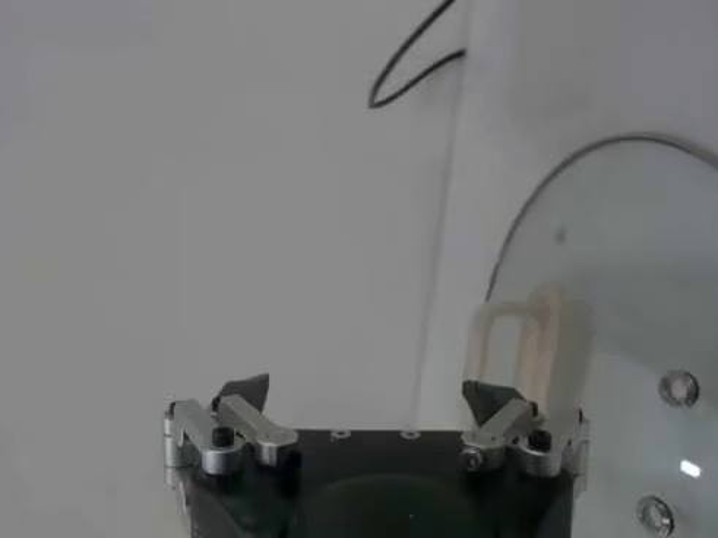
The scene depth at the spot at pixel (484, 234) is 46.8 centimeters.
The distance between the lens and the spot at pixel (214, 139) is 56.1 centimeters.
Looking through the camera, the spot at pixel (392, 326) is about 60.9 centimeters away.
The distance from the camera to the spot at pixel (630, 98) is 28.4 centimeters.
The z-distance from the camera to the spot at pixel (288, 268) is 59.0 centimeters.
From the look of it, the spot at pixel (28, 46) is 51.7 centimeters from the camera.
The spot at pixel (111, 323) sits 56.9 centimeters from the camera.
